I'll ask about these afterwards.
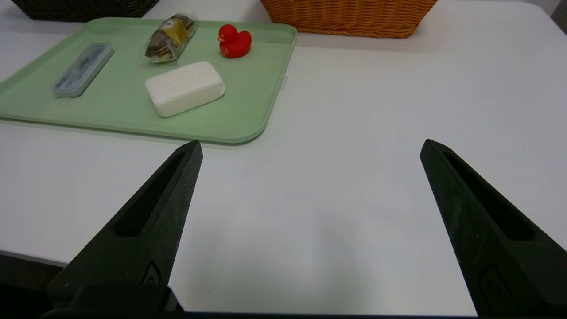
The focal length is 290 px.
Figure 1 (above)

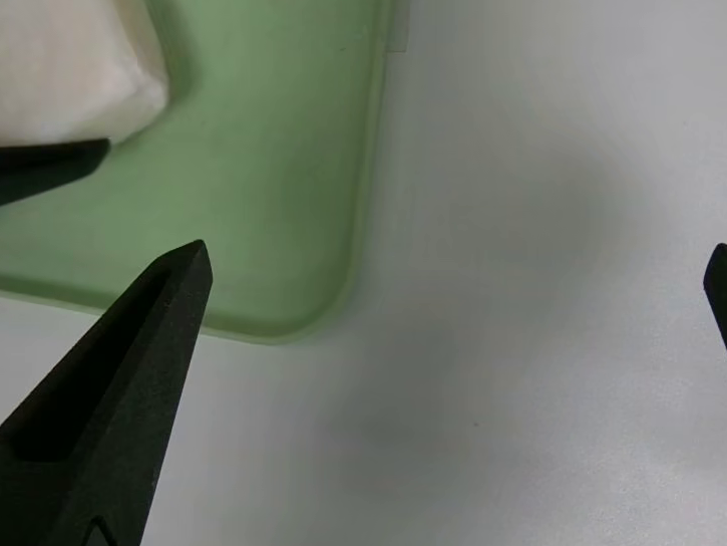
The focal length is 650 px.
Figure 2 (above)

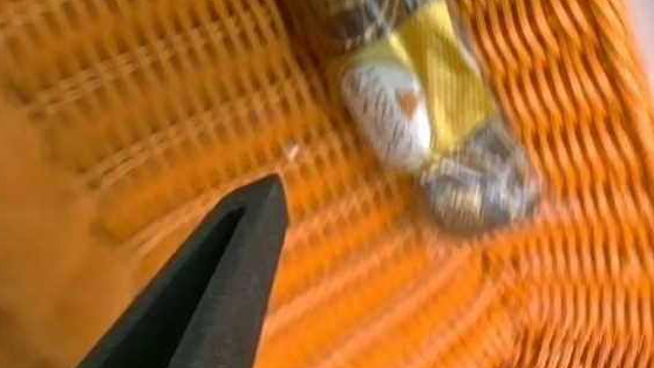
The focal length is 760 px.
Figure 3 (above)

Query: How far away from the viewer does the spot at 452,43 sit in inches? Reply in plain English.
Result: Relative to the camera, the spot at 452,43 sits at a depth of 10 inches.
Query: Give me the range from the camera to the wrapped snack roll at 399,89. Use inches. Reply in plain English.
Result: The wrapped snack roll at 399,89 lies at roughly 10 inches from the camera.
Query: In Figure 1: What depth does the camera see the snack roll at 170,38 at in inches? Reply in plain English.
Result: The distance between the camera and the snack roll at 170,38 comes out to 16 inches.
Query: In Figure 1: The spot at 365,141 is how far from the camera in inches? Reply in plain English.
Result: Seen from the camera, the spot at 365,141 lies at a depth of 12 inches.
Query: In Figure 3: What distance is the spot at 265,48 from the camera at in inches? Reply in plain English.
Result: Looking through the camera, the spot at 265,48 is about 10 inches away.
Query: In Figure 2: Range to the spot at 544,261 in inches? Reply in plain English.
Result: Looking through the camera, the spot at 544,261 is about 9 inches away.
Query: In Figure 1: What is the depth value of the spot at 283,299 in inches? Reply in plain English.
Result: The photo places the spot at 283,299 at a depth of 8 inches.
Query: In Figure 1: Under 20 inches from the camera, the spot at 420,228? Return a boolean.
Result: true
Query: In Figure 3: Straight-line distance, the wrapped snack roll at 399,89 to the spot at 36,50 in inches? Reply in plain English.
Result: The real-world distance between the wrapped snack roll at 399,89 and the spot at 36,50 is approximately 4 inches.
